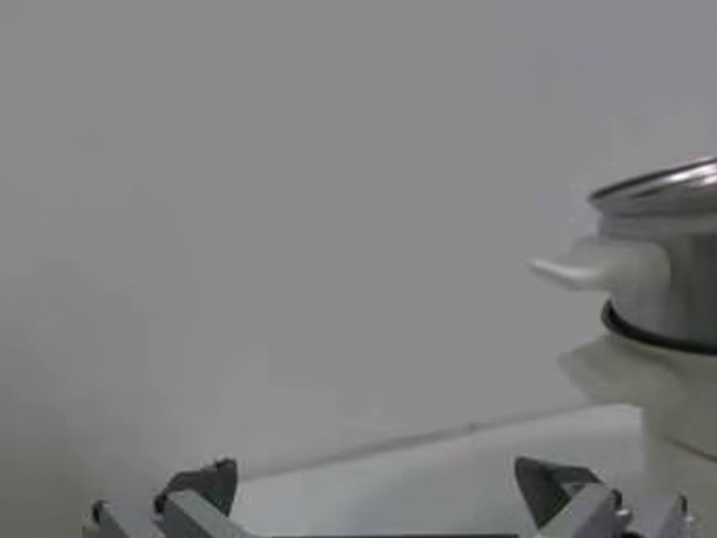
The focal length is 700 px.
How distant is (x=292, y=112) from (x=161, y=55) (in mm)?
131

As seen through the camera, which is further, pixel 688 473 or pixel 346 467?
pixel 346 467

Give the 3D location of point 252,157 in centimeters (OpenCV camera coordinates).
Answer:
(-10.0, -10.4, 65.5)

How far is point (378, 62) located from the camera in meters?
0.644

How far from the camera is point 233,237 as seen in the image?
66.4 cm

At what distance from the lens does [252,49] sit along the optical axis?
2.109 ft

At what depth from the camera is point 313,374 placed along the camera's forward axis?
0.681 metres

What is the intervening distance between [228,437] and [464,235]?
30.8 centimetres

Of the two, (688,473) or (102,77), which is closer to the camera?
(688,473)

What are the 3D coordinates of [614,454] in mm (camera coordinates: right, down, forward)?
(210, 152, 564)

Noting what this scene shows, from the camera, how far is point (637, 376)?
0.341 metres

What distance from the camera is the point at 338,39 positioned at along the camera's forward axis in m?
0.642

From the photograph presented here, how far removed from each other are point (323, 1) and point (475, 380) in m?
0.383

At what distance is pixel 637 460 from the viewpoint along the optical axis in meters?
0.543

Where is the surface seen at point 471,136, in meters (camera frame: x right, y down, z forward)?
(0.104, -0.122, 0.652)

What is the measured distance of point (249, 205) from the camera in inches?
25.99

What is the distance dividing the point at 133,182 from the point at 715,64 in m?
0.547

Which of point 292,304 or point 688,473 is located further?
point 292,304

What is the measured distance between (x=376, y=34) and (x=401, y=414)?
36.1 centimetres

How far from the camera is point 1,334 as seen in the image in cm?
67.4

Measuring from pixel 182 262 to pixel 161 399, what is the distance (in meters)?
0.140
